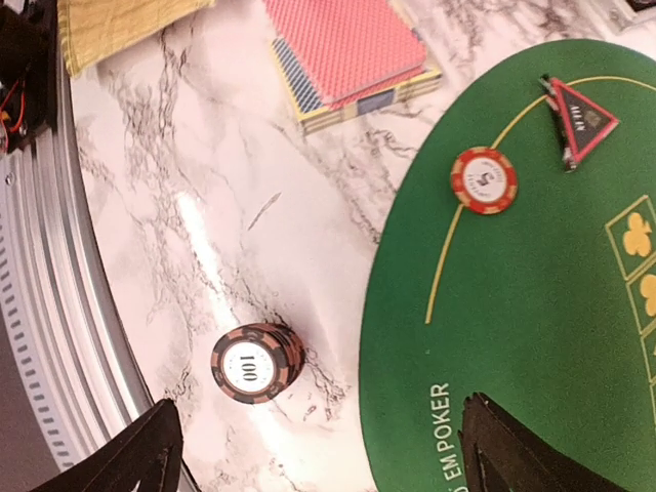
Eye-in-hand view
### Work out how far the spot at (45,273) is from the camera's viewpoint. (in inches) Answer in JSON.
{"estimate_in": 9}

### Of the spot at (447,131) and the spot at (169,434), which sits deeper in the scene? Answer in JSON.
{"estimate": "spot at (447,131)"}

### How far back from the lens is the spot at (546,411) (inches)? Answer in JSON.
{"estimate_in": 7}

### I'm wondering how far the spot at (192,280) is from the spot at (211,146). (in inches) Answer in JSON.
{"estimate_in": 3}

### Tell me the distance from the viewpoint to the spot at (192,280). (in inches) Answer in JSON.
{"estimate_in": 8}

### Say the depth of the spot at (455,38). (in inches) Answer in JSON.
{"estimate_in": 8}

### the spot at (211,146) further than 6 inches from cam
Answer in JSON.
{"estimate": true}

